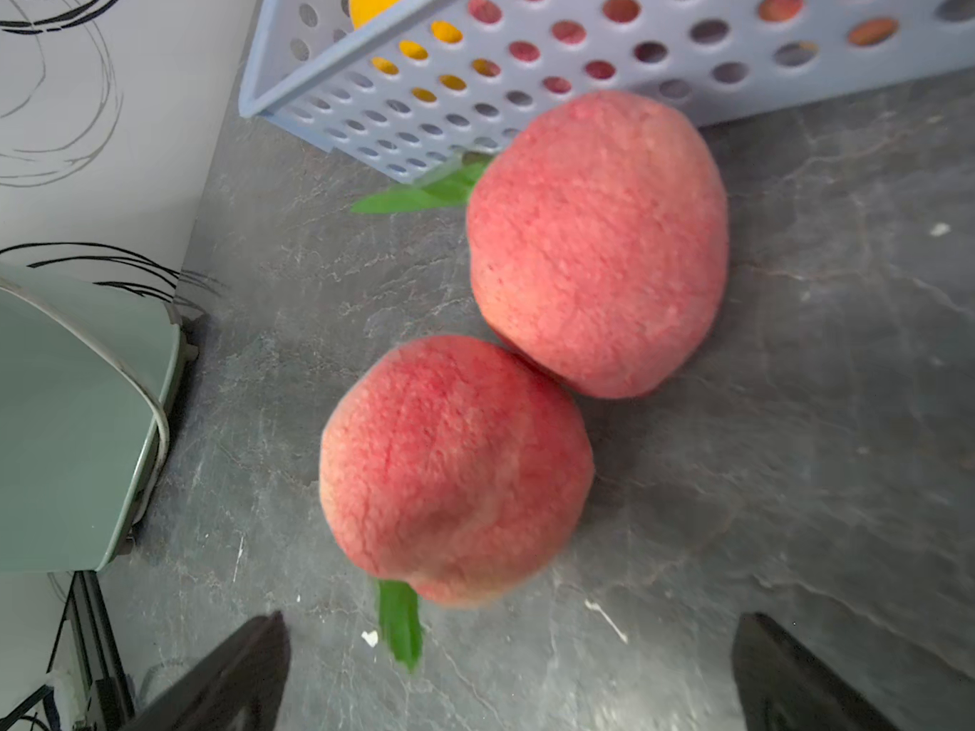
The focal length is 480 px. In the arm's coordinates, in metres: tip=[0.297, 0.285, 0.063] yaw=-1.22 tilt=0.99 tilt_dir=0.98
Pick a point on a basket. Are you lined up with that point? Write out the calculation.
Basket: at (804, 64)
Spot straight below the gripper: (642, 602)
Error right in the picture ~ 0.060 m
Error up in the picture ~ 0.118 m
Picture right, in the arm's axes = (cos(yaw), sin(yaw)) = (cos(-1.22), sin(-1.22)) = (0.344, -0.939)
Picture up, in the arm's axes = (-sin(yaw), cos(yaw)) = (0.939, 0.344)
Move = error right * picture right + error up * picture up = 0.060 * (0.344, -0.939) + 0.118 * (0.939, 0.344) = (0.131, -0.016) m
New position = tip + move = (0.297, 0.285) + (0.131, -0.016) = (0.428, 0.269) m
Distance to move = sqrt(0.131**2 + (-0.016)**2) = 0.132 m
Lined up (within 0.02 m)? 0.132 >= 0.02, so no
